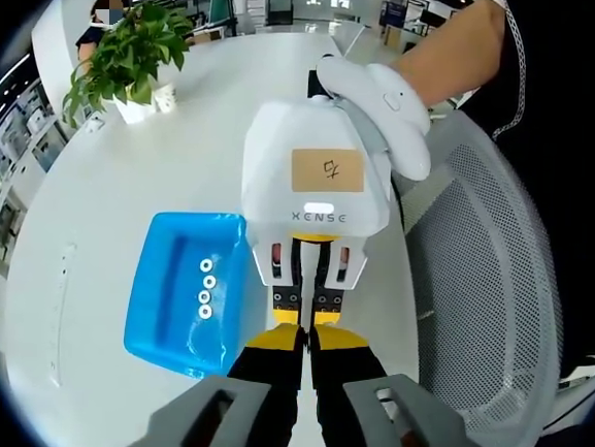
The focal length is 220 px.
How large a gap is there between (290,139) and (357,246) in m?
0.100

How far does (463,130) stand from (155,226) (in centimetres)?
41.8

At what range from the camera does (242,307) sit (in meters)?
0.224

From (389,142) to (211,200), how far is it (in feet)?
0.913

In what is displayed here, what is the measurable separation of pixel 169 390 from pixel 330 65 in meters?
0.313

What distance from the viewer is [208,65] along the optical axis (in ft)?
2.211

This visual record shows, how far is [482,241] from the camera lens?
19.0 cm

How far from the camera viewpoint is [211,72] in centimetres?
60.7

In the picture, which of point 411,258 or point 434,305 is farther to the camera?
point 411,258

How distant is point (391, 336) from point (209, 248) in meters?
0.241

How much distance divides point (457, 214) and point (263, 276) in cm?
25.7

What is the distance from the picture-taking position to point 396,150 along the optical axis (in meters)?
0.071

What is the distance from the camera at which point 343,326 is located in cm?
21.3

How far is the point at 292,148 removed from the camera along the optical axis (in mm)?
72

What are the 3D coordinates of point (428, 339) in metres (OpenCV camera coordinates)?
(0.167, 0.148, 0.214)

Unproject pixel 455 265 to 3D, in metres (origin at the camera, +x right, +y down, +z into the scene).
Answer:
(0.198, 0.053, 0.218)

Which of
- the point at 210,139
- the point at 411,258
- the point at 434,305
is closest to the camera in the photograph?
the point at 434,305

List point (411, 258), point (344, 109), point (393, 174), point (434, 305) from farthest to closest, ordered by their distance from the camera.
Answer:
point (393, 174) → point (411, 258) → point (434, 305) → point (344, 109)

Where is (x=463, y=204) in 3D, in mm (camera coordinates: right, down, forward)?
(220, -26, 228)

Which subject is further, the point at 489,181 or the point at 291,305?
the point at 489,181

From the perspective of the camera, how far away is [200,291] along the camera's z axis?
229mm

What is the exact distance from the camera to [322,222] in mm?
74

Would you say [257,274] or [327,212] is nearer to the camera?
[327,212]
